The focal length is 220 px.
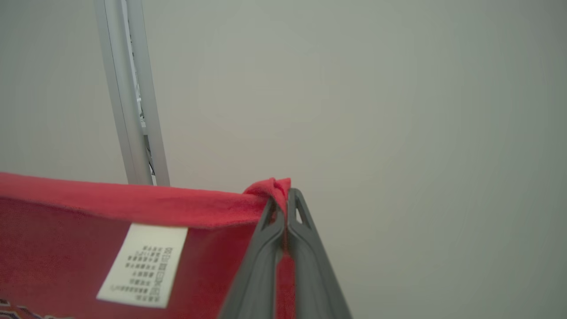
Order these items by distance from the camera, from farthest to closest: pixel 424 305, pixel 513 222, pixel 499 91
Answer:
pixel 424 305 > pixel 513 222 > pixel 499 91

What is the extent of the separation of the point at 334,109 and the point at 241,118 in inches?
5.94

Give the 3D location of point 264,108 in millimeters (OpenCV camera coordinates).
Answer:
(-30, -111, 353)

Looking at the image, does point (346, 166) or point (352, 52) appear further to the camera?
point (346, 166)

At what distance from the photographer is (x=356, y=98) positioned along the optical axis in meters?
0.329

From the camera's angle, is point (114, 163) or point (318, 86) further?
point (114, 163)

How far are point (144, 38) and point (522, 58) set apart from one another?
56.5 centimetres

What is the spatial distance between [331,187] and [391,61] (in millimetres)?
208

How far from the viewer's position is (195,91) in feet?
1.181

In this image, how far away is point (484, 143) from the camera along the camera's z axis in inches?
12.41

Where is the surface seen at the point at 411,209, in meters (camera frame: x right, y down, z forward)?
(0.216, 0.055, 0.363)

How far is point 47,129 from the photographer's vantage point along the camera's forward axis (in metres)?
0.415

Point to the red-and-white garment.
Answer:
(66, 208)

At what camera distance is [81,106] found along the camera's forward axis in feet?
1.294

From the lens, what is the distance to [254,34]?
32.6cm

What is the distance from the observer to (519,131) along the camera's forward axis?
0.990 ft

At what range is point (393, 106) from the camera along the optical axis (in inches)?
12.77

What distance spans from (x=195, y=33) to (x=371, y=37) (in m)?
0.266
